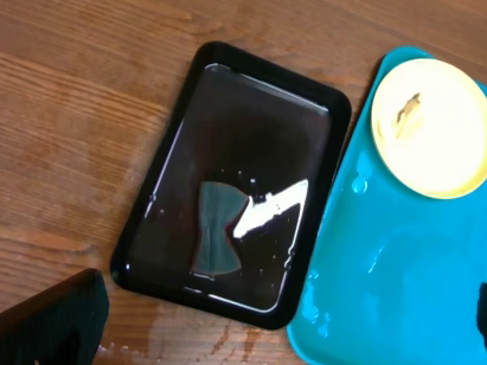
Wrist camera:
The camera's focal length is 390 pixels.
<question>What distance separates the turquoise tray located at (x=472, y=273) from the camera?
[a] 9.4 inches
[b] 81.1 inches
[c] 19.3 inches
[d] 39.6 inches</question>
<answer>c</answer>
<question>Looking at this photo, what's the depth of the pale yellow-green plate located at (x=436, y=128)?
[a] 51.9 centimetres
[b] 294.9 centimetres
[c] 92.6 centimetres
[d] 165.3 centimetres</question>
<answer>a</answer>
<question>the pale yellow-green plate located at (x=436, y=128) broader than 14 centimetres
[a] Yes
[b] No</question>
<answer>a</answer>
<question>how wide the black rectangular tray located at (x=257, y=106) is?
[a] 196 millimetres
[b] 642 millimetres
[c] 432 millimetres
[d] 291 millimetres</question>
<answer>a</answer>
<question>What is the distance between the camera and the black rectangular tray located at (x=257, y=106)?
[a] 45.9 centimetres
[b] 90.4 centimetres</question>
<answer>a</answer>
